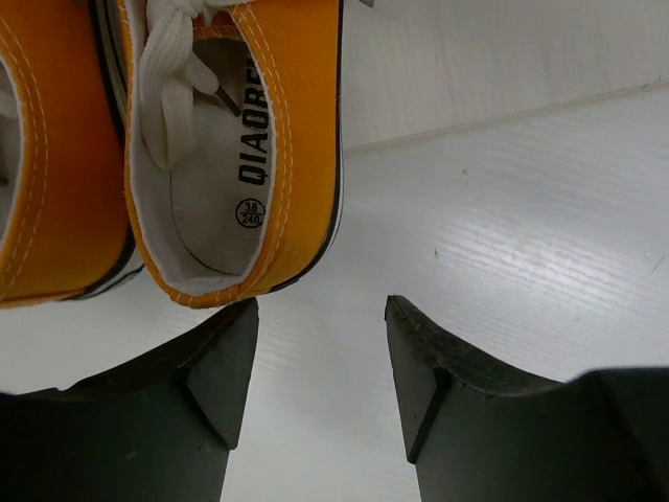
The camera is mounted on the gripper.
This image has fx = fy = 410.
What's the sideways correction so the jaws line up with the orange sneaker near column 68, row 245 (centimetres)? 7.0 centimetres to the left
